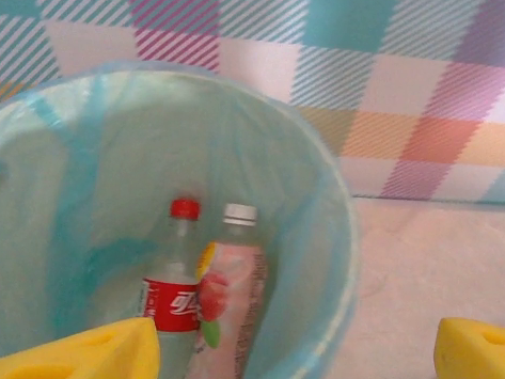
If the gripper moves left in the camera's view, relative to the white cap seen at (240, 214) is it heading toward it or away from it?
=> Toward it
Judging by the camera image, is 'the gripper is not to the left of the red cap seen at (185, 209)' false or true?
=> True
